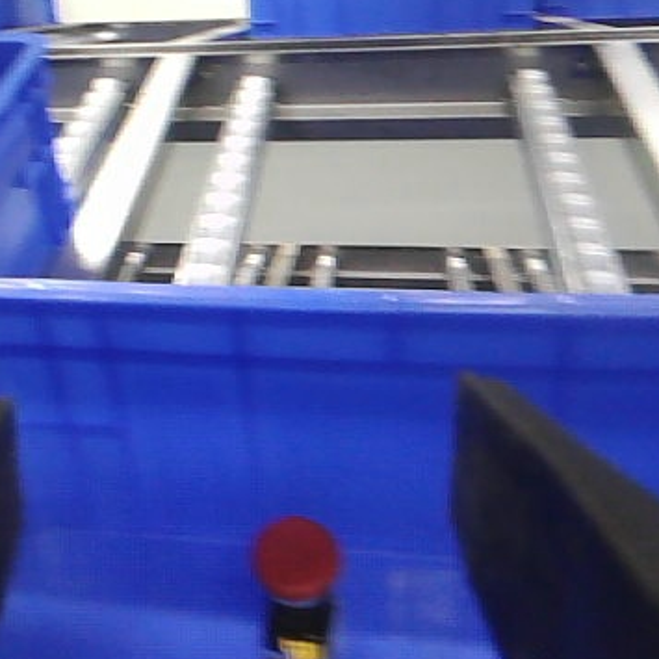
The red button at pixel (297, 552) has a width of 3.5 centimetres.
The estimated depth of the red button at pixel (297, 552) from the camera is 39.4 centimetres.
